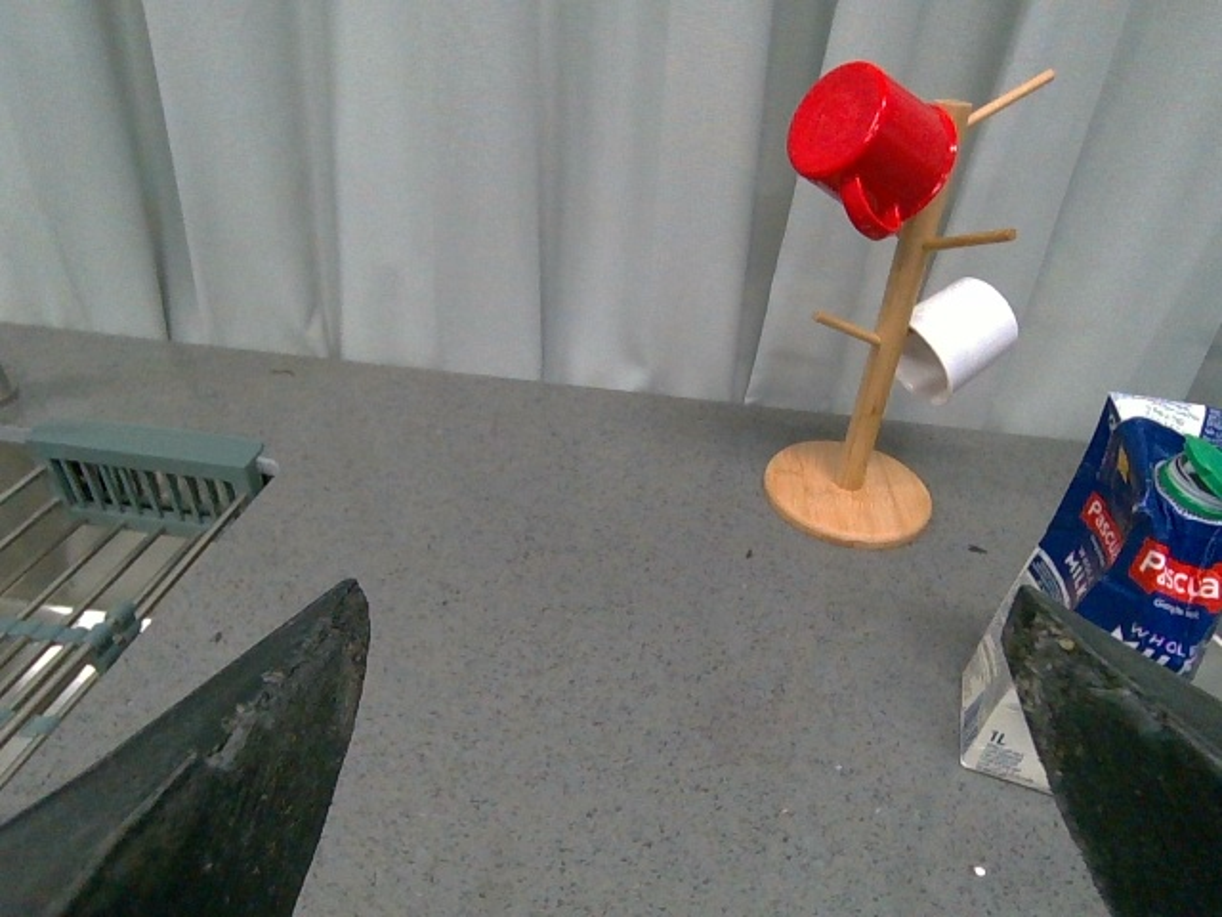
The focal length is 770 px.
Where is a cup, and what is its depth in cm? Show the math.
Pixel: (965, 325)
Endpoints: (921, 303), (979, 371)
Apparent size = √((979 - 921)² + (371 - 303)²) = 89 px
Real size ≈ 6.3 cm
Distance from the camera = focal length · real size / apparent size = 770 · 6.3 / 89 = 54.5 cm
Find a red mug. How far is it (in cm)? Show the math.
Pixel: (881, 148)
Endpoints: (813, 86), (931, 200)
Apparent size = √((931 - 813)² + (200 - 86)²) = 164 px
Real size ≈ 9.3 cm
Distance from the camera = focal length · real size / apparent size = 770 · 9.3 / 164 = 43.7 cm
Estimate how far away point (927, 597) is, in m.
0.519
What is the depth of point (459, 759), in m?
0.394
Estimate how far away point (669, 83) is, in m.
0.584
